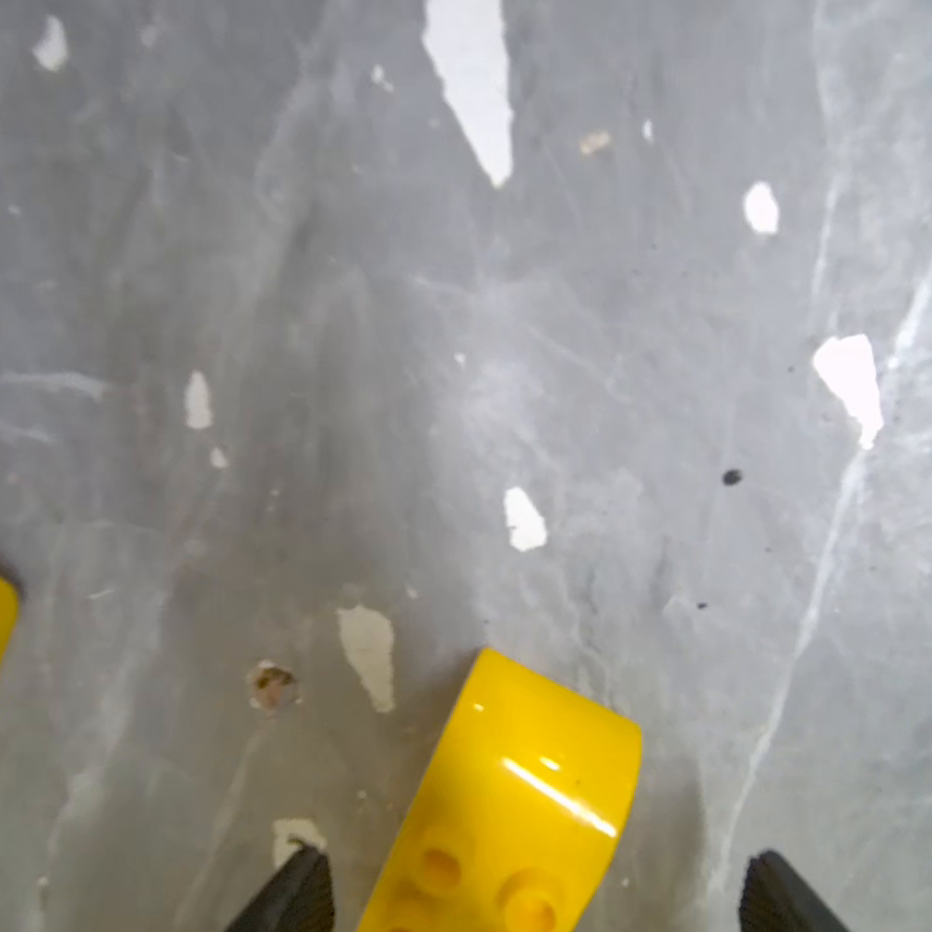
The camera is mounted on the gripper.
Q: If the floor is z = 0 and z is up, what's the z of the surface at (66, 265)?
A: 0 mm
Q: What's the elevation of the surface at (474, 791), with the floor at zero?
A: 20 mm
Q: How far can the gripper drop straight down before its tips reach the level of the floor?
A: 22 mm
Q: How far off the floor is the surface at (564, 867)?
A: 20 mm
